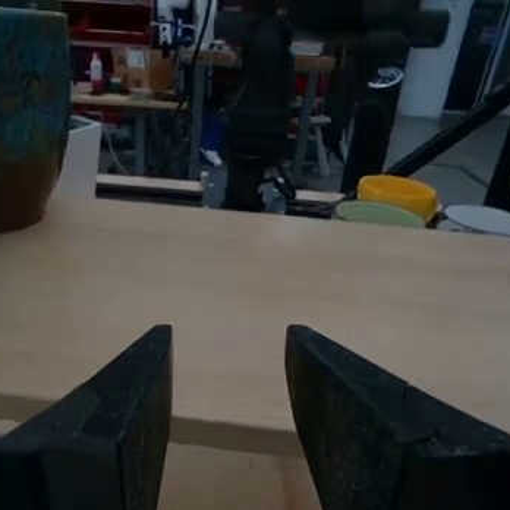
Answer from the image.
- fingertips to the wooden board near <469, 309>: 0.166 metres.
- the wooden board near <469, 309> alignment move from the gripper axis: 0.120 metres right; 0.040 metres down.
